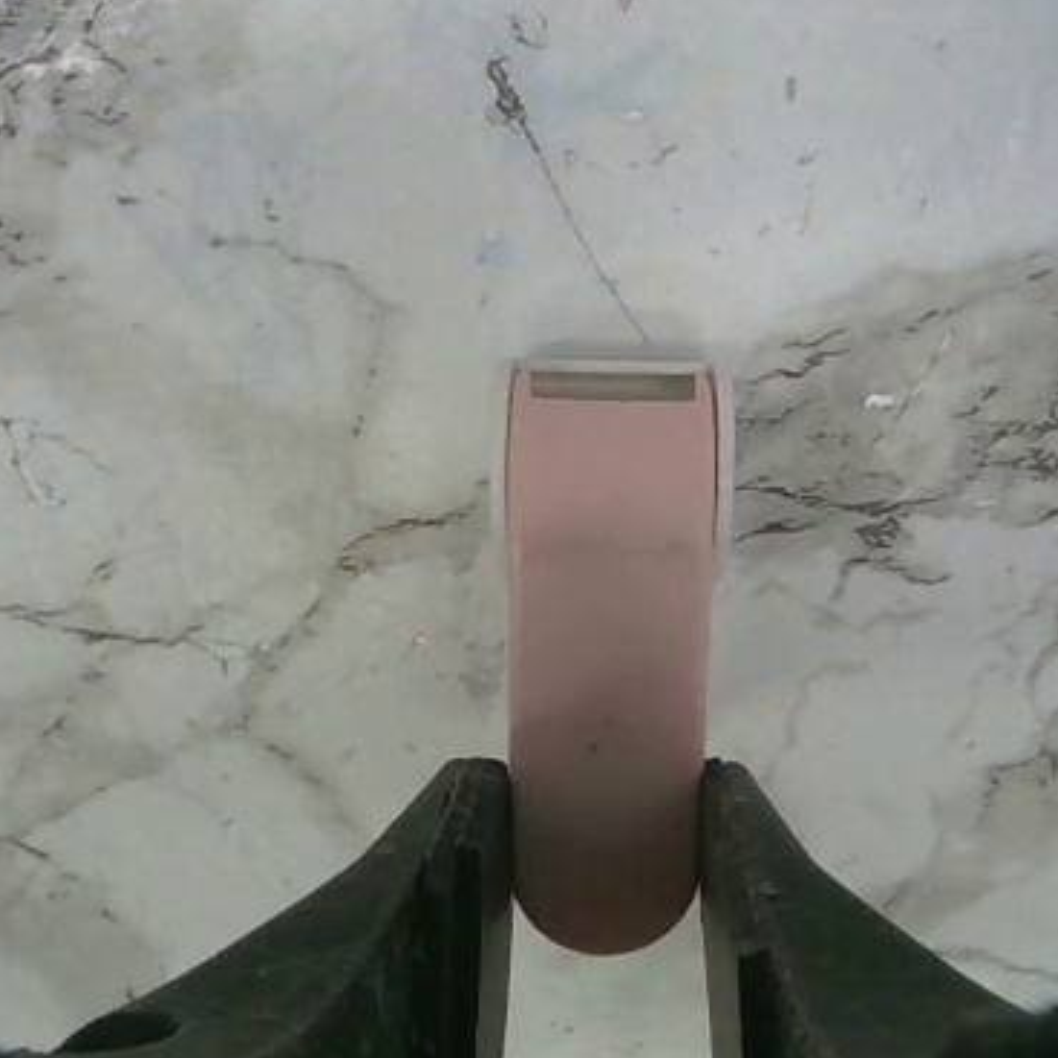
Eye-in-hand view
The estimated width of the pink eraser is 2.2 cm.
Physically, the pink eraser is about 6.8 cm in length.
In camera coordinates, the pink eraser has a depth of 13.5 cm.
